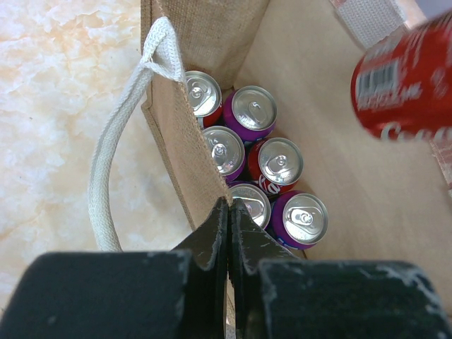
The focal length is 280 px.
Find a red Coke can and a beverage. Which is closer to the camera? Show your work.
Red Coke can: at (402, 77), depth ≈ 13.8 cm
Beverage: at (275, 159), depth ≈ 29.5 cm
Compare the depths: 13.8 < 29.5
Closer to the camera: red Coke can
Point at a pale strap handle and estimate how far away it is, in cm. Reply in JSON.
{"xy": [160, 59], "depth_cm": 13.5}
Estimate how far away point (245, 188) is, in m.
0.282
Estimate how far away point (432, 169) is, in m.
0.205
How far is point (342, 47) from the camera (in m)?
0.216
